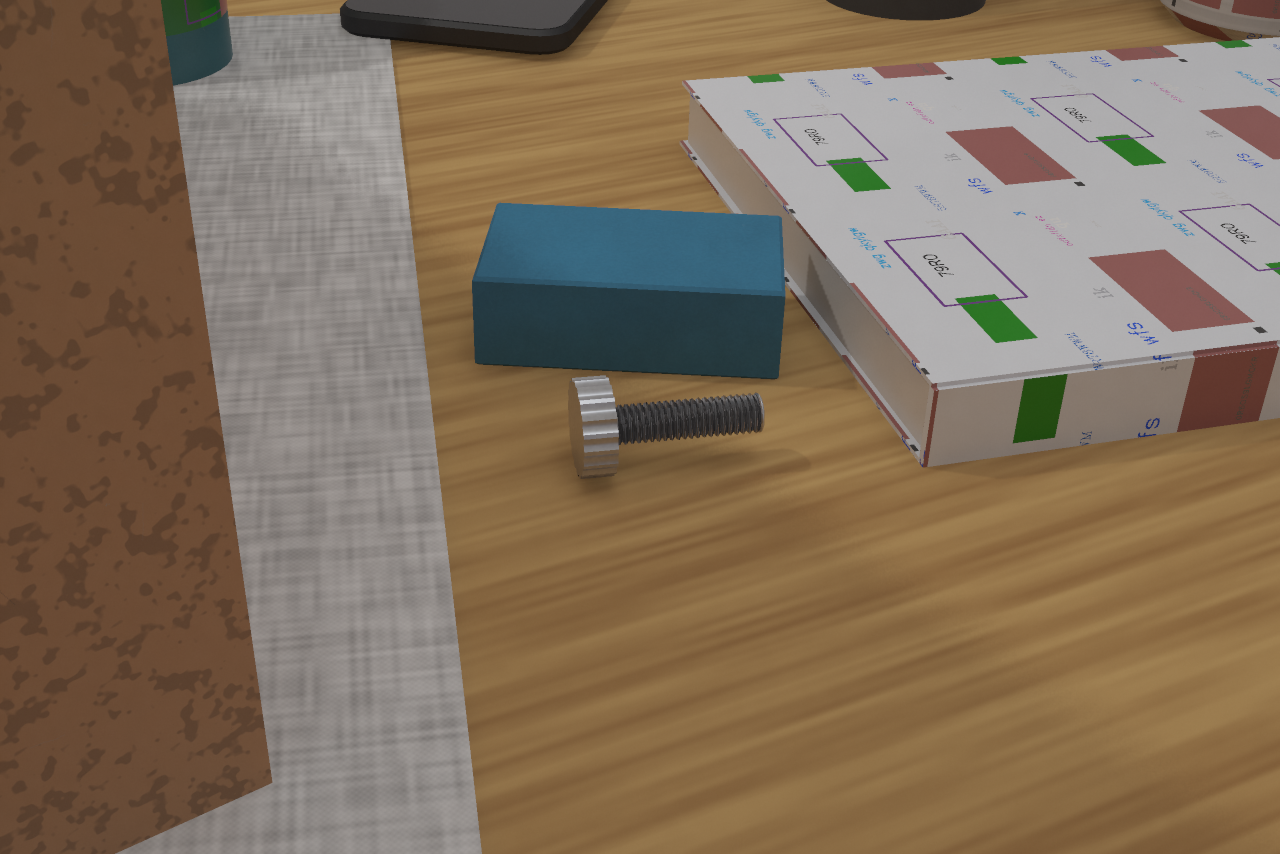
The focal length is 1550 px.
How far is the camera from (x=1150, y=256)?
342mm

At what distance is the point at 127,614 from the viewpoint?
0.647ft

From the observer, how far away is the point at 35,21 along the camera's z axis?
157 mm

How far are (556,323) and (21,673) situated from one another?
0.507ft

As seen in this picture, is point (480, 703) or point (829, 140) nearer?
point (480, 703)

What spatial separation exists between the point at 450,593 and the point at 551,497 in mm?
35

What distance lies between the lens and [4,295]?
0.168 metres

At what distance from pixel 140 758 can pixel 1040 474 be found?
17.6cm

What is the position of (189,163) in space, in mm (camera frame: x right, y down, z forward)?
(-120, -70, 413)

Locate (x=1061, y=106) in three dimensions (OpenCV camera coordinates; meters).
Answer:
(0.113, -0.086, 0.418)

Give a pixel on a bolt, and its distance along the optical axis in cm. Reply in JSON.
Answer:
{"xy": [646, 422], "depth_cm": 29.3}

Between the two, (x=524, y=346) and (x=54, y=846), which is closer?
(x=54, y=846)

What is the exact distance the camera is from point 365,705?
24.0 cm

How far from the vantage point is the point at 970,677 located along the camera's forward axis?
0.252 meters

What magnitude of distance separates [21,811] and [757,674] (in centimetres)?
11.1

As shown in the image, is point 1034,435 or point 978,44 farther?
point 978,44

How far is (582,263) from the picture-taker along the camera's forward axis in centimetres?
32.7

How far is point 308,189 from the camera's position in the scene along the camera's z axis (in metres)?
0.401
